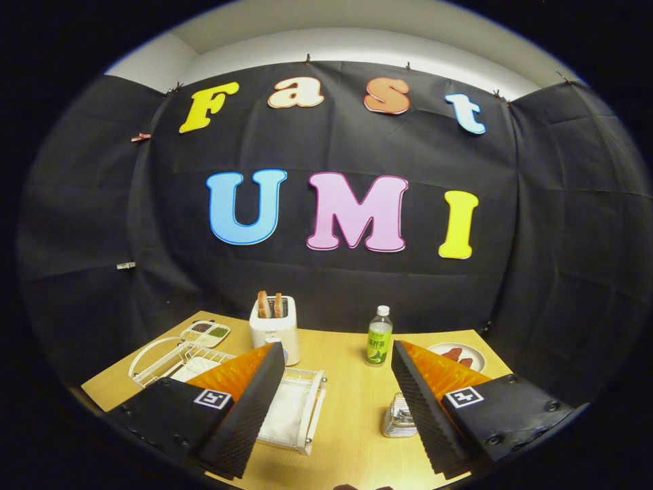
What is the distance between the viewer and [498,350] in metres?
0.710

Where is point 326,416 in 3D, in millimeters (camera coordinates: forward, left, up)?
(328, 10, -408)

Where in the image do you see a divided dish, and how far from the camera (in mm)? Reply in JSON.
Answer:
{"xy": [205, 333], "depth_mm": 597}

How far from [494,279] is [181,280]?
1.366m

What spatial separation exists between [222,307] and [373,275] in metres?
0.628

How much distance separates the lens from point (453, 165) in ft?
2.335

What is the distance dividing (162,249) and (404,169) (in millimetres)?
1060

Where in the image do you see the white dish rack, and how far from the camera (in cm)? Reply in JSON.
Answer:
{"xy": [299, 412], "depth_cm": 32.8}

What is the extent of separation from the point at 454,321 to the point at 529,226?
1.956 feet

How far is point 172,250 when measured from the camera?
0.793 meters

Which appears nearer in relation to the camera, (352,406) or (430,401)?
(430,401)

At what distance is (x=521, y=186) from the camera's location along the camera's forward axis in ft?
2.248

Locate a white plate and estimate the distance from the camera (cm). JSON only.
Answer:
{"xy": [195, 367], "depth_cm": 42.0}

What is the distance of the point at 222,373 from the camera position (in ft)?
0.299

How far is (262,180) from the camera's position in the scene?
740 millimetres

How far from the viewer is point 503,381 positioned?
2.12 inches

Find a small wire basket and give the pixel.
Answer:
[398,416]

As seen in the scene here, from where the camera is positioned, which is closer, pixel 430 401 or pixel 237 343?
pixel 430 401

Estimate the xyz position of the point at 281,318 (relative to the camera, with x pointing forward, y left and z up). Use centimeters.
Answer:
(51.8, 11.3, -20.6)

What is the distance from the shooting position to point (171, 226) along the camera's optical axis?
0.780 metres

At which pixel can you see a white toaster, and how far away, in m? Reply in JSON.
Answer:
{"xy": [274, 328], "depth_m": 0.478}

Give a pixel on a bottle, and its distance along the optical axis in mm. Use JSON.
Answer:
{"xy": [379, 337], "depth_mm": 485}
